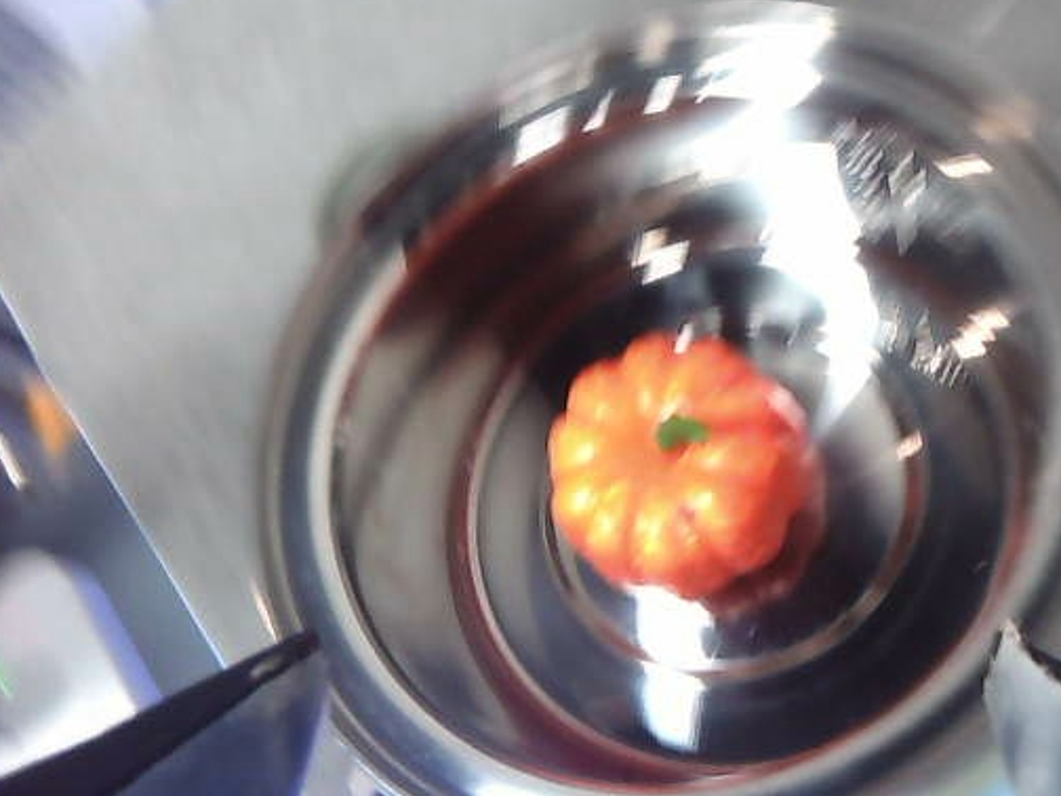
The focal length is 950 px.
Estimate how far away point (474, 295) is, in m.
0.326
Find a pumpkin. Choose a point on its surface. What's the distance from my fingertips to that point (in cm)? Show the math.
Where the fingertips would meet: at (660, 656), depth ≈ 13.4 cm
Pumpkin: at (683, 476), depth ≈ 27.1 cm
Forward = object depth − fingertip depth = 27.1 − 13.4 = 13.7 cm
Right of the fingertips ≈ 0.6 cm
Down from the fingertips ≈ -2.5 cm
Total distance = √(forward² + right² + down²) = √(13.7² + 0.6² + (-2.5)²) = 13.9 cm
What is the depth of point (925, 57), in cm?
25.6
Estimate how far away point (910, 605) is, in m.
0.309
